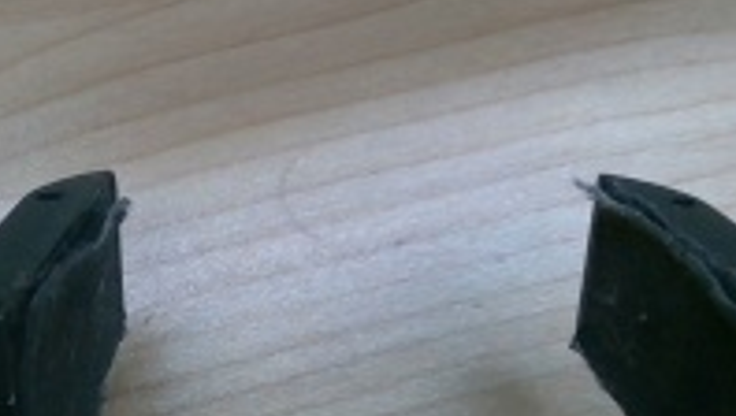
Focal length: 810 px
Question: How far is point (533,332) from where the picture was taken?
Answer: The estimated depth of point (533,332) from the camera is 12.1 cm.

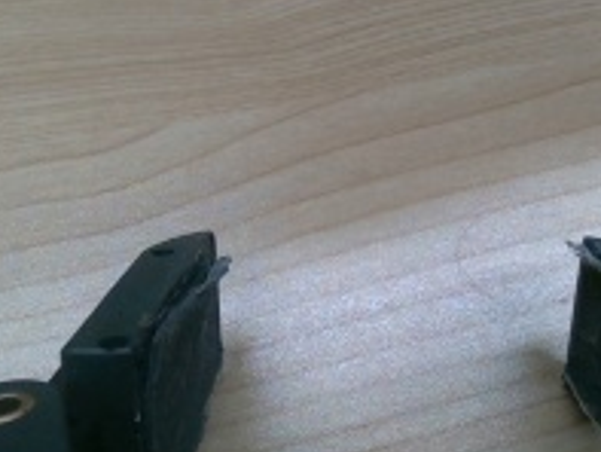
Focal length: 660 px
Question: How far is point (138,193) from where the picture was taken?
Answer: The estimated depth of point (138,193) from the camera is 12.7 cm.

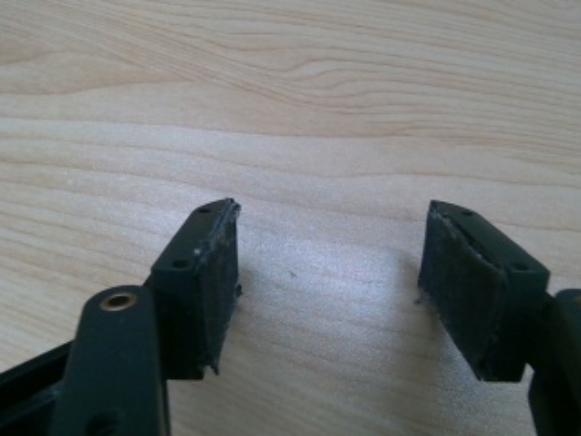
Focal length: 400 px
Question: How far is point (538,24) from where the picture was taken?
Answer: The estimated depth of point (538,24) from the camera is 16.1 cm.

